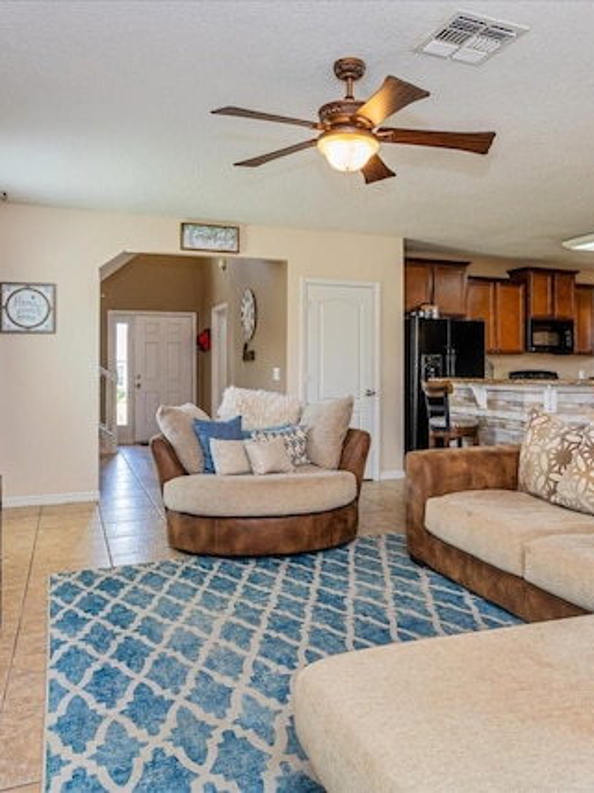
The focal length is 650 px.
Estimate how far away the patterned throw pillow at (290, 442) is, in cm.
421.9
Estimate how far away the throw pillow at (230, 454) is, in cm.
390.6
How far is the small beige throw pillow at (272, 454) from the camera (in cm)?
394.7
